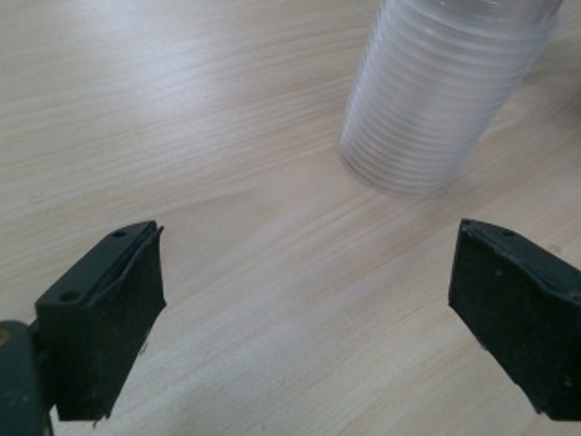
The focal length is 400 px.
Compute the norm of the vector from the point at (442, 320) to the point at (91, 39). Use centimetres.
roughly 28.1 centimetres
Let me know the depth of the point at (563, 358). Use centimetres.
6.9 centimetres or so.
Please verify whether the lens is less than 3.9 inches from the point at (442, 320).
Nope
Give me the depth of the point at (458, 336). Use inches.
It's about 6.9 inches away.
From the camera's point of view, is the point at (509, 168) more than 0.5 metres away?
Nope
